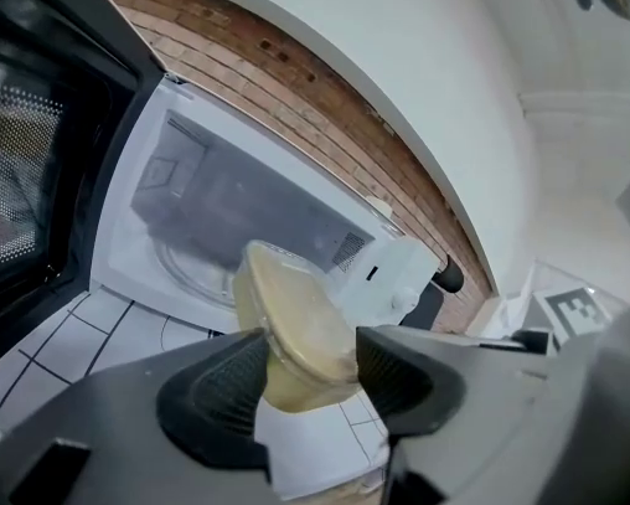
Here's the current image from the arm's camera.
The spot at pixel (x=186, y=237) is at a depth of 30.2 cm.
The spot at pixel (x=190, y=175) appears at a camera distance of 33.2 cm.
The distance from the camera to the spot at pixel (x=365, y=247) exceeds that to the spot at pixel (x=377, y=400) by 18.1 cm.
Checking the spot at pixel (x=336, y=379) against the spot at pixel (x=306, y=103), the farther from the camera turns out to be the spot at pixel (x=306, y=103).
